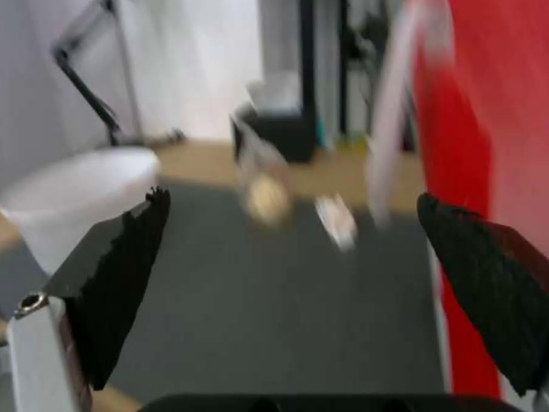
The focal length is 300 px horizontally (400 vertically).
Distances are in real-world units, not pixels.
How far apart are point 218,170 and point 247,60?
27.0 centimetres

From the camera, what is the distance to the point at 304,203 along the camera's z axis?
1.829ft

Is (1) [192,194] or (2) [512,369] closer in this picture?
(2) [512,369]

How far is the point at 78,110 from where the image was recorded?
3.890 feet

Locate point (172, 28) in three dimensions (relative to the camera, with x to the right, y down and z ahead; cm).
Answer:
(-32.5, -42.2, 92.9)

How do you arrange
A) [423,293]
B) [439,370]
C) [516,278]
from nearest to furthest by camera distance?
1. [516,278]
2. [439,370]
3. [423,293]

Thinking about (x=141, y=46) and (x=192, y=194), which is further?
(x=141, y=46)

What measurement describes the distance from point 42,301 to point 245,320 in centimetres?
30.4

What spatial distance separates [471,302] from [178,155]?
87.2 centimetres

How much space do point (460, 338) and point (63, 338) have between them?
0.617 ft

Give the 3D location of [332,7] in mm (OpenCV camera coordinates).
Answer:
(255, -657, 1302)

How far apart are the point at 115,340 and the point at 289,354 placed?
26.1cm

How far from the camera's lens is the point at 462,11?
122mm

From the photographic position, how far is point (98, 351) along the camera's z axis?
75 mm

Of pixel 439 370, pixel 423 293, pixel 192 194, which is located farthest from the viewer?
pixel 192 194

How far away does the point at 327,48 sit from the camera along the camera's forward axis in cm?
131.3

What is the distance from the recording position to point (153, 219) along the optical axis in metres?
0.106

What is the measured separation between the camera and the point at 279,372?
0.304 m

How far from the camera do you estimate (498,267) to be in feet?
0.270

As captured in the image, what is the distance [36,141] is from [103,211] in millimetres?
1018

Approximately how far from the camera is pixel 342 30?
1353 millimetres

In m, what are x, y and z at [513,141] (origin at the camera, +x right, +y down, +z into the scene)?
(0.087, -0.018, 0.109)

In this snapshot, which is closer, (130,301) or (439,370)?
(130,301)
